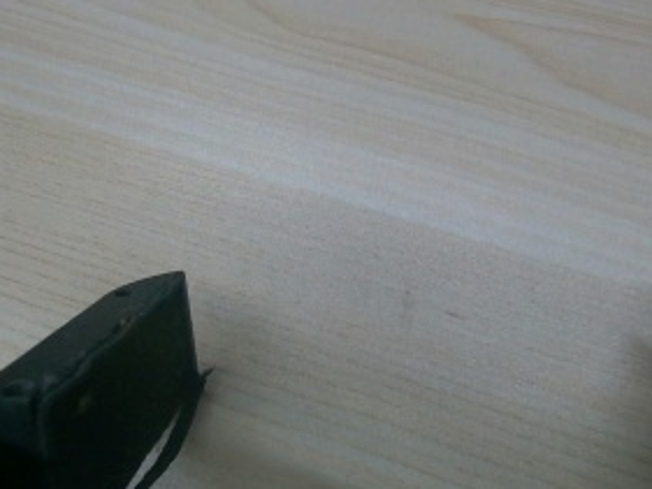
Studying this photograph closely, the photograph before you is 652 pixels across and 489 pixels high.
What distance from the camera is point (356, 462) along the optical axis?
9.0 centimetres

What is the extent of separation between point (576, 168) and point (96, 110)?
12.2 centimetres

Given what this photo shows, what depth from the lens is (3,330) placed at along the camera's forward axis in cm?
11.1

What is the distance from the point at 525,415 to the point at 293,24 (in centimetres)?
12.1

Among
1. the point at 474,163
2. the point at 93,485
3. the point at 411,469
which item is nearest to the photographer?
the point at 93,485

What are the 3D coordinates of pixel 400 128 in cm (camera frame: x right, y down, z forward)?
(1.9, -2.9, 12.5)

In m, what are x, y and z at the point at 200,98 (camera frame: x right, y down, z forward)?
(-0.032, -0.038, 0.137)

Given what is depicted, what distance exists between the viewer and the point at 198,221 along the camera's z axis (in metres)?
0.119

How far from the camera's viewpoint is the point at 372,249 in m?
0.110

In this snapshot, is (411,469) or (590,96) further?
(590,96)

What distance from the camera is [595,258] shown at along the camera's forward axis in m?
0.103

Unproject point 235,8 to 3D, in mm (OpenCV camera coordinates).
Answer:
(-26, -69, 153)

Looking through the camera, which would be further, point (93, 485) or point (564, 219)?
point (564, 219)

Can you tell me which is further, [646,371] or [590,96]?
[590,96]

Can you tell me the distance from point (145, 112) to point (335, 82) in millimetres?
49

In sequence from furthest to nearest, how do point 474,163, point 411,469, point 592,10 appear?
point 592,10, point 474,163, point 411,469

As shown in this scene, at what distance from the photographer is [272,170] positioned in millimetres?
123

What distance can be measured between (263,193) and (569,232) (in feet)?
0.230

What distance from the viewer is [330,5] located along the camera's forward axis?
0.492 ft

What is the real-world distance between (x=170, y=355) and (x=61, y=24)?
0.123 metres

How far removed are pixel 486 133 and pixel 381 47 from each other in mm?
40

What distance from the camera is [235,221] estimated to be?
0.118 metres

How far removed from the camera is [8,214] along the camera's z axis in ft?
0.412
